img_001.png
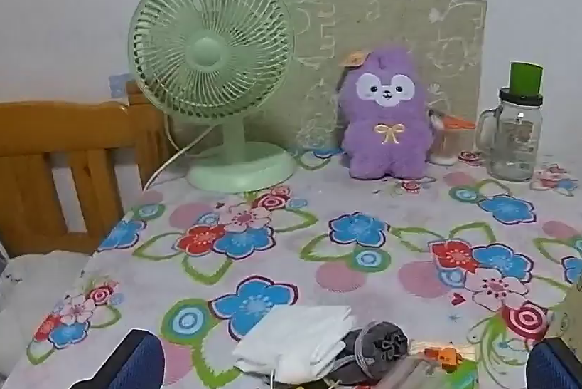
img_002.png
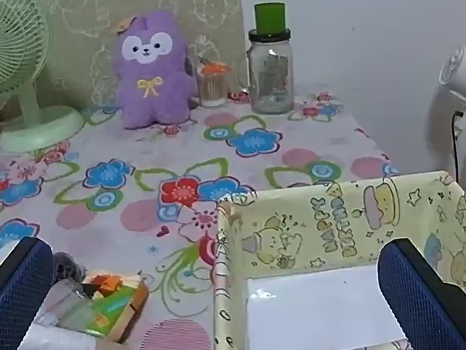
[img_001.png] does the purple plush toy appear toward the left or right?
right
